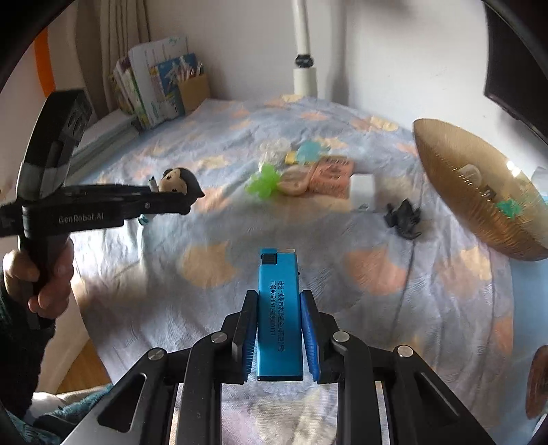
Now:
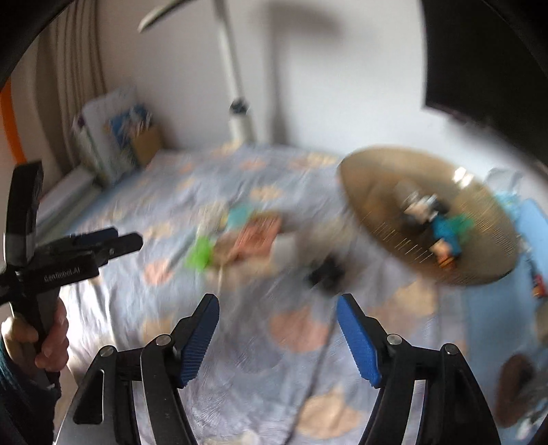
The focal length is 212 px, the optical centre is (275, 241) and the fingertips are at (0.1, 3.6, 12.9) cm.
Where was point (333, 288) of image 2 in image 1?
[408, 234]
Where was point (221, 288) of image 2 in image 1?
[289, 217]
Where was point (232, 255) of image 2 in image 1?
[304, 186]
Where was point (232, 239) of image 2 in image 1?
[302, 171]
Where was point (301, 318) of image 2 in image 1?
[379, 258]
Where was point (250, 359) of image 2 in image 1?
[324, 295]
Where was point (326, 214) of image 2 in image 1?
[393, 169]
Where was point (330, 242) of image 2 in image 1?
[401, 192]
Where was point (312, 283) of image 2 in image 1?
[388, 225]
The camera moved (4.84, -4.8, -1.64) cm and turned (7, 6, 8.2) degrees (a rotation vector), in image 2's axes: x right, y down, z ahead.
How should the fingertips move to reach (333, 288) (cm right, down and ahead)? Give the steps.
Match in image 1: (408, 234)
Lens distortion: too large to triangulate
Depth ≈ 19.1 cm
Right of the camera ≈ 5.4 cm
Down from the camera ≈ 4.4 cm
Offset = (right, down, depth) − fingertips = (5.4, 4.4, 19.1) − (0.1, 3.6, 12.9) = (5.3, 0.8, 6.2) cm
Would the fingertips close on that exact spot? no
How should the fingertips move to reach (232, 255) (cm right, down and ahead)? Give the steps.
Match in image 1: (304, 186)
Lens distortion: small
Corrected for the turn = (304, 186) rotated by (-7, -6, -8.2) degrees = (275, 211)
Parallax in y = 211 − 255 = -44 px
Pixels from centre = 211 − 241 = -30 px
Depth = (focal length × move down − pixels from centre × move ahead) ÷ parallax = (212 × (-4.8) − (-30) × (-1.64)) ÷ (-44) = (-1017.6 − 49.2) ÷ (-44) = -1066.8 ÷ (-44) = 24.2 cm
Right of the camera = (x − centre x) × depth ÷ focal length = (232 − 275) × 24.2 ÷ 212 = -4.9 cm
Down from the camera = (y − centre y) × depth ÷ focal length = (255 − 241) × 24.2 ÷ 212 = 1.6 cm
Offset = (right, down, depth) − fingertips = (-4.9, 1.6, 24.2) − (0.1, 3.6, 12.9) = (-5.0, -2.0, 11.3) cm
Would the fingertips close on that exact spot? no
